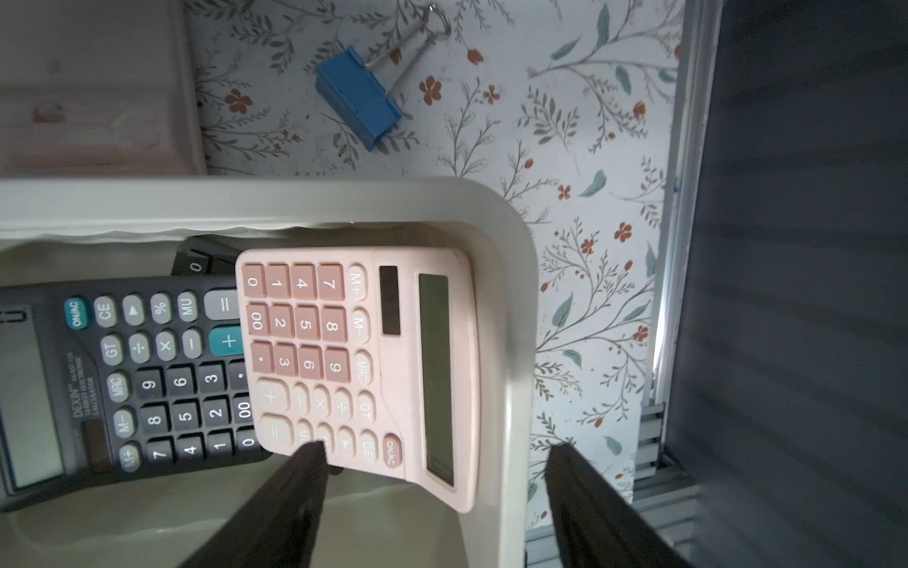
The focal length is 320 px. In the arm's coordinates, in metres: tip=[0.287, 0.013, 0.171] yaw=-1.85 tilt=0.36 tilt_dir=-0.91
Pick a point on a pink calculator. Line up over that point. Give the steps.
Pink calculator: at (361, 348)
Where the gripper would land: (414, 362)
Offset right in the picture ≈ -0.027 m
Offset up in the picture ≈ 0.002 m
Picture right, in the arm's axes = (cos(yaw), sin(yaw)) = (cos(-1.85), sin(-1.85)) = (-0.276, -0.961)
Picture up, in the arm's axes = (-sin(yaw), cos(yaw)) = (0.961, -0.276)
Move = offset right · picture right + offset up · picture up = -0.027 · (-0.276, -0.961) + 0.002 · (0.961, -0.276) = (0.009, 0.025) m
New position = tip + move = (0.287, 0.013) + (0.009, 0.025) = (0.296, 0.038) m
Distance to move = √(0.009² + 0.025²) = 0.027 m
Lined up already (within 0.02 m)? 0.027 ≥ 0.02, so no
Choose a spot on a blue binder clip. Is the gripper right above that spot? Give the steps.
Blue binder clip: at (348, 85)
Where the gripper would land: (414, 362)
Offset right in the picture ≈ -0.031 m
Offset up in the picture ≈ 0.143 m
Picture right, in the arm's axes = (cos(yaw), sin(yaw)) = (cos(-1.85), sin(-1.85)) = (-0.276, -0.961)
Picture up, in the arm's axes = (-sin(yaw), cos(yaw)) = (0.961, -0.276)
Move = offset right · picture right + offset up · picture up = -0.031 · (-0.276, -0.961) + 0.143 · (0.961, -0.276) = (0.146, -0.010) m
New position = tip + move = (0.287, 0.013) + (0.146, -0.010) = (0.433, 0.003) m
Distance to move = √(0.146² + (-0.010)²) = 0.146 m
Lined up (within 0.02 m)? 0.146 ≥ 0.02, so no
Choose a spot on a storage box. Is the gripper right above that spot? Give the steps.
Storage box: at (90, 227)
Where the gripper would land: (414, 362)
Offset right in the picture ≈ -0.094 m
Offset up in the picture ≈ 0.064 m
Picture right, in the arm's axes = (cos(yaw), sin(yaw)) = (cos(-1.85), sin(-1.85)) = (-0.276, -0.961)
Picture up, in the arm's axes = (-sin(yaw), cos(yaw)) = (0.961, -0.276)
Move = offset right · picture right + offset up · picture up = -0.094 · (-0.276, -0.961) + 0.064 · (0.961, -0.276) = (0.087, 0.073) m
New position = tip + move = (0.287, 0.013) + (0.087, 0.073) = (0.374, 0.086) m
Distance to move = √(0.087² + 0.073²) = 0.114 m
Lined up (within 0.02 m)? 0.114 ≥ 0.02, so no
